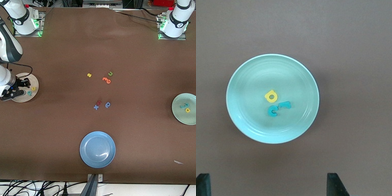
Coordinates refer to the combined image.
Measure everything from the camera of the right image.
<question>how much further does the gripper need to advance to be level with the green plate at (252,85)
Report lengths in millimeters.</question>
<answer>about 272 millimeters</answer>
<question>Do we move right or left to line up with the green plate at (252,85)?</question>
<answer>left</answer>
